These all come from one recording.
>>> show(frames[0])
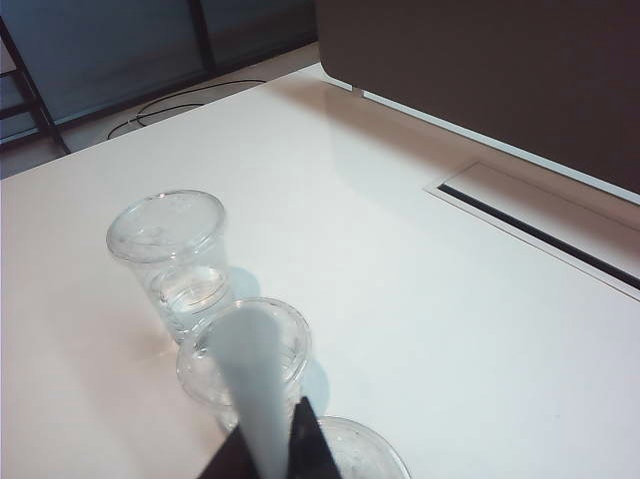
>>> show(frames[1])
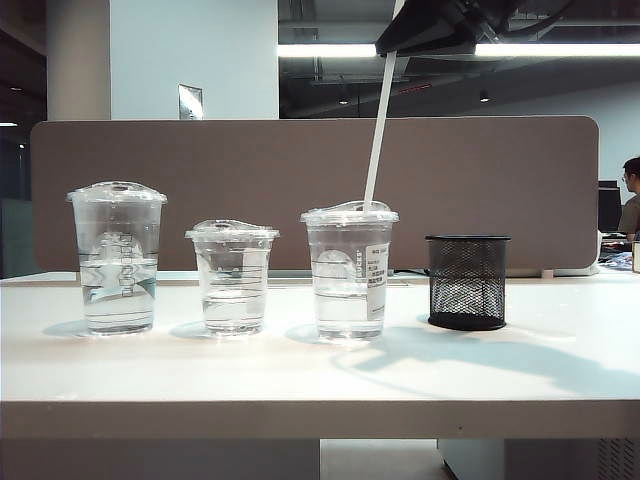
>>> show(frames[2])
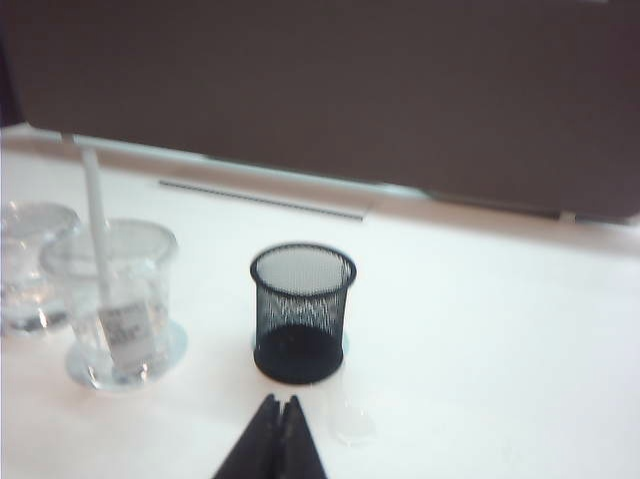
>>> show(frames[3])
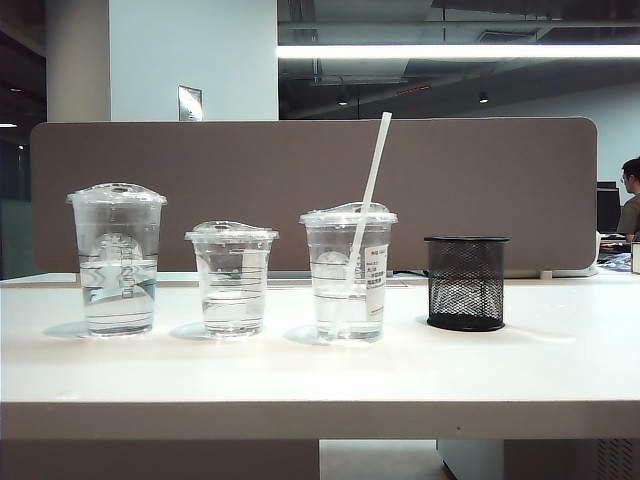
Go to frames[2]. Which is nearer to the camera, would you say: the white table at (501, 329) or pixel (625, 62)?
The white table at (501, 329)
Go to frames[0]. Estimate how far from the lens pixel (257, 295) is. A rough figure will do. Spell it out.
Twenty inches
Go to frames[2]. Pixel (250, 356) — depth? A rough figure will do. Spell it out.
Sixteen inches
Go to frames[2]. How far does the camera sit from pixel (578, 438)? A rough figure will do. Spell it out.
Fourteen inches
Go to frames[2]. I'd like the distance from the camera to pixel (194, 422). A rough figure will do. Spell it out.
Fourteen inches
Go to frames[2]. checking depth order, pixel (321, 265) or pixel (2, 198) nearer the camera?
Pixel (321, 265)
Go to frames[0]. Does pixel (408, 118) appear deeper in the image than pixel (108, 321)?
Yes
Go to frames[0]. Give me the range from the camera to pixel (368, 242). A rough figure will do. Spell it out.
Twenty-two inches
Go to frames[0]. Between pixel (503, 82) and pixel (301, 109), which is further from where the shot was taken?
Pixel (301, 109)
